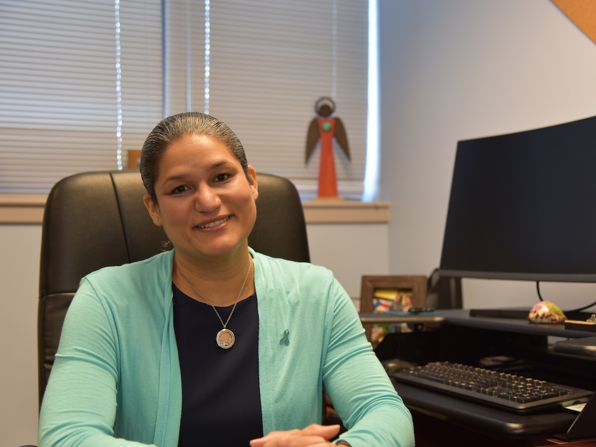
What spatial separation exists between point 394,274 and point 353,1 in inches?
52.3

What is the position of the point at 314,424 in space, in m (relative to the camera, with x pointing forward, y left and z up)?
(1.11, -0.03, -0.39)

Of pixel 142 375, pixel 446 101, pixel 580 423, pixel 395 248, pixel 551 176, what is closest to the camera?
pixel 580 423

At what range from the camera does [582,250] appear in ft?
4.04

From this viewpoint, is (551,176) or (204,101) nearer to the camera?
(551,176)

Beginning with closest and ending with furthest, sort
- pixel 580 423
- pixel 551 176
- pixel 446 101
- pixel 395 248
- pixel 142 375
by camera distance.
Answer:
pixel 580 423 < pixel 142 375 < pixel 551 176 < pixel 446 101 < pixel 395 248

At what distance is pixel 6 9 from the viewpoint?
2.33 m

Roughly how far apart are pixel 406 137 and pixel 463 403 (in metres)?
1.60

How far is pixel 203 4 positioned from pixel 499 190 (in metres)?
1.71

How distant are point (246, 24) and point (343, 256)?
45.1 inches

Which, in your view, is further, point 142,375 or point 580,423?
point 142,375

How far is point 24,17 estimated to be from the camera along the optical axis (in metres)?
2.35

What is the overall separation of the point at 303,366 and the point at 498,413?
38cm

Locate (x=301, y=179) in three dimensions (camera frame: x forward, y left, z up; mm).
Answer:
(2707, -15, 206)

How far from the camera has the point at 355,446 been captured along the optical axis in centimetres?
94

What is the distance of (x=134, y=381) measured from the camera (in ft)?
3.54

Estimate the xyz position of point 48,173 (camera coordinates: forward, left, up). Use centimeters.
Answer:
(238, 102, 21)

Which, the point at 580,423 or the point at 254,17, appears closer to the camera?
the point at 580,423

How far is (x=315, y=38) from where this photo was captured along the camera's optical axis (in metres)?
2.73

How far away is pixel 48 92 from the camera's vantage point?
2387mm

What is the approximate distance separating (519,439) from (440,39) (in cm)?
167

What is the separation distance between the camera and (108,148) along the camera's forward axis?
8.05 ft

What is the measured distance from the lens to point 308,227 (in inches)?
99.6
